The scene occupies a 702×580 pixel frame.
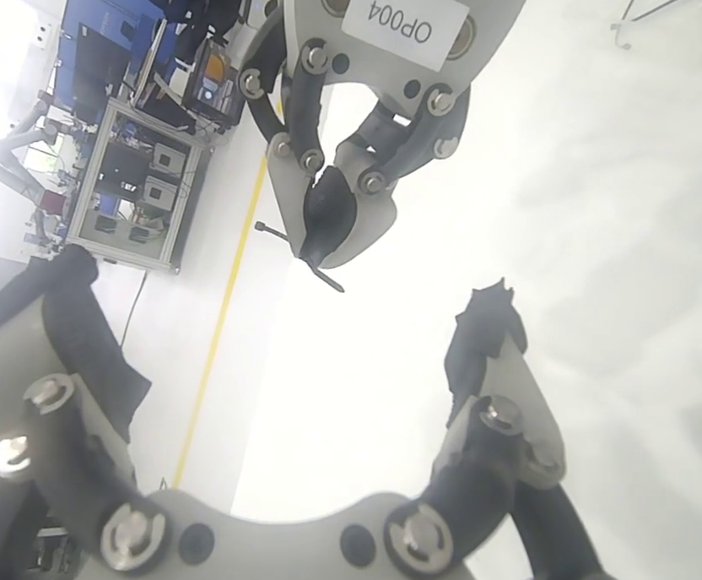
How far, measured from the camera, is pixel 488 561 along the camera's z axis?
0.316 m

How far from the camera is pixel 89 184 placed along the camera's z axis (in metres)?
2.718

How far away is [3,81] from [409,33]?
7129 mm

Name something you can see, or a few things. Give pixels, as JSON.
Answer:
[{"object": "zip tie", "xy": [330, 280]}]

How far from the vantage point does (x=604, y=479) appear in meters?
0.282

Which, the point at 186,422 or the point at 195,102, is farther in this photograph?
the point at 195,102

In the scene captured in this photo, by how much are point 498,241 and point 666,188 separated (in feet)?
0.366

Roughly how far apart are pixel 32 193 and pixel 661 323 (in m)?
3.881

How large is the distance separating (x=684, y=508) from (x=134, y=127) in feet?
11.749

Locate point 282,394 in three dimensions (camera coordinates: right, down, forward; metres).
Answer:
(-0.107, 0.153, 0.545)

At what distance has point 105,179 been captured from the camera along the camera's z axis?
2.845 metres

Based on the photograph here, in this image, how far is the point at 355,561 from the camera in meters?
0.056

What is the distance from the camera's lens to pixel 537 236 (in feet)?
1.147

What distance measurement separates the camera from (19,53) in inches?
175.30

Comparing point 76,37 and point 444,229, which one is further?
point 76,37

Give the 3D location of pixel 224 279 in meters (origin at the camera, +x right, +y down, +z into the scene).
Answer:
(-0.857, -0.067, 2.377)

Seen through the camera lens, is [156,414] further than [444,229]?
Yes

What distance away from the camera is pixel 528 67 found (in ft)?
1.296
